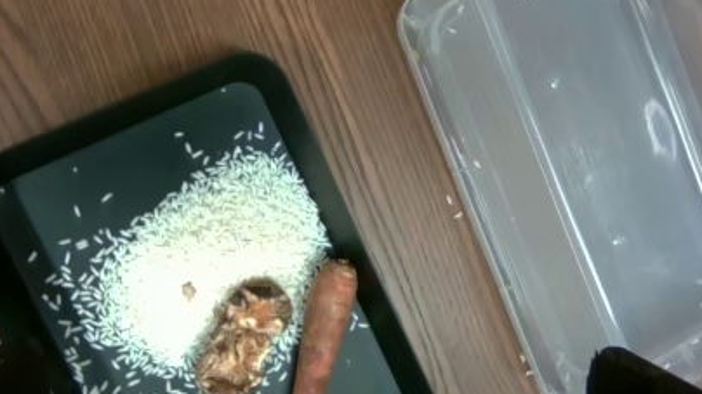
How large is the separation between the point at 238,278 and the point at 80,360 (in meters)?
0.099

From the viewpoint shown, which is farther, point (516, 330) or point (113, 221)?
point (516, 330)

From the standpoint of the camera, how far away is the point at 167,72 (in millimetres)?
322

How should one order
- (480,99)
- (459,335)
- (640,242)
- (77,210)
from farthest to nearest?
1. (640,242)
2. (459,335)
3. (480,99)
4. (77,210)

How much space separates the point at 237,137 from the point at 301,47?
0.226 ft

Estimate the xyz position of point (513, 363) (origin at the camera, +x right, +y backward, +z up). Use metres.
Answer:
(0.109, -0.392, -0.112)

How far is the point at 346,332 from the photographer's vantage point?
1.168ft

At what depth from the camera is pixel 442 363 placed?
0.377m

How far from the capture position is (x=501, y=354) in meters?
0.389

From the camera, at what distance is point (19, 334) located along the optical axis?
30.0 centimetres

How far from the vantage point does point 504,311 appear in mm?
388

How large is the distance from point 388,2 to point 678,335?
1.045 feet

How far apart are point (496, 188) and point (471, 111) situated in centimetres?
5.1

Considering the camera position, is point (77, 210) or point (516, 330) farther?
point (516, 330)

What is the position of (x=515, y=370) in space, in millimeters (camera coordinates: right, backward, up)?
(110, -392, -117)

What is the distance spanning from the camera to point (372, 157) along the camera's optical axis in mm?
359

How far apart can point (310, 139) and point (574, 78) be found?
0.192 metres

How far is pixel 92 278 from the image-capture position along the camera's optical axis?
313 mm

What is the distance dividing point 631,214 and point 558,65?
11.9 cm

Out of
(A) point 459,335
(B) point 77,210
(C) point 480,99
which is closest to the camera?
(B) point 77,210

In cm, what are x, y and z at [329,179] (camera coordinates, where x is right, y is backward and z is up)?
(-1.4, -34.6, 1.1)

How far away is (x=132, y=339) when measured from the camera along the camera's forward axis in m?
0.321

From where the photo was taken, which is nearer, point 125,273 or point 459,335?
point 125,273
